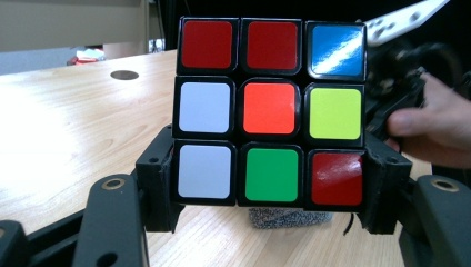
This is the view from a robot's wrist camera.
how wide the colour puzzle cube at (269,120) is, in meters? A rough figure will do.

It's about 0.06 meters across.

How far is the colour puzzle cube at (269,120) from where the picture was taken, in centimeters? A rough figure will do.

Depth: 8 centimeters.

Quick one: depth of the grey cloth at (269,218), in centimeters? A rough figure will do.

Its depth is about 23 centimeters.

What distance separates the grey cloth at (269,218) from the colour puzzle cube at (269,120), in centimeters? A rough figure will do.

Roughly 17 centimeters in a straight line.

